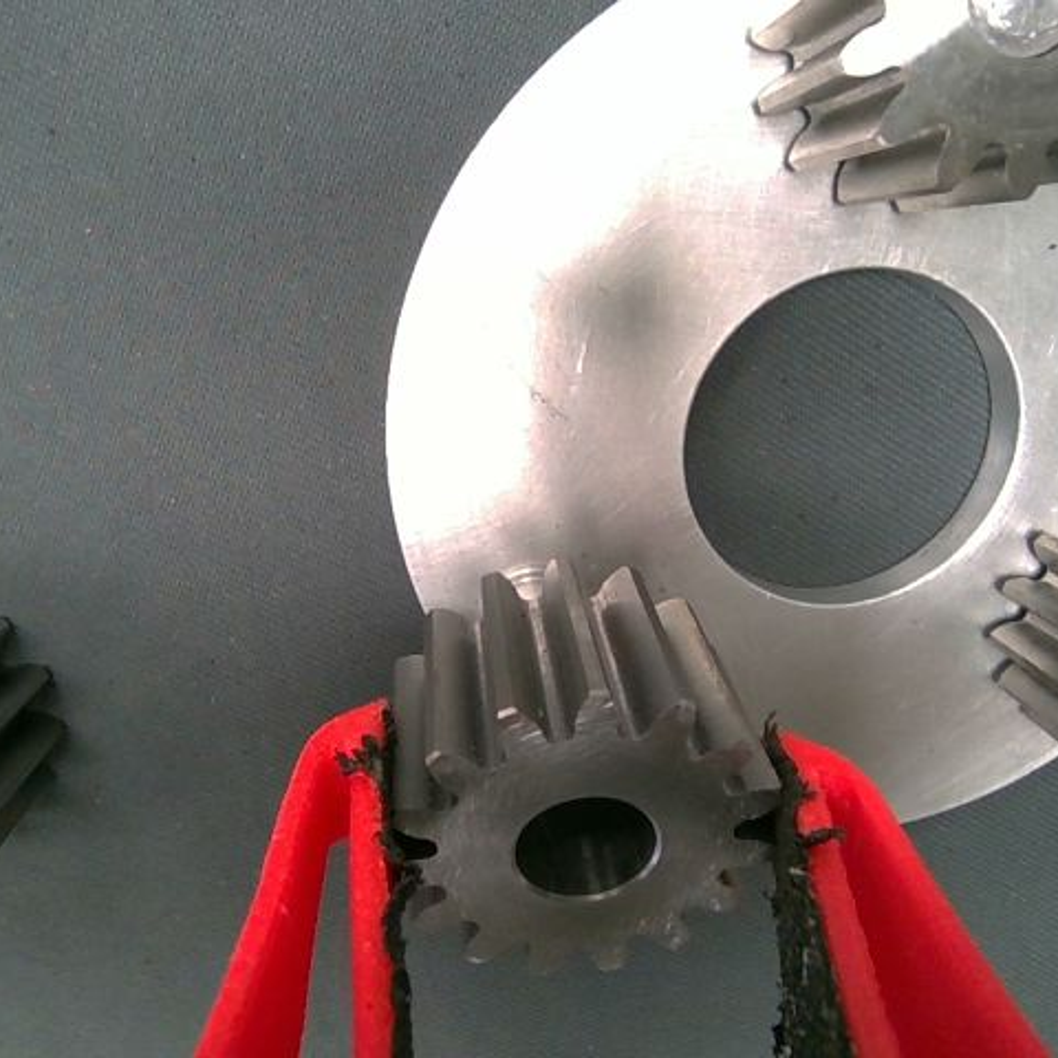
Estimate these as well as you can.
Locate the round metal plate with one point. (x=521, y=397)
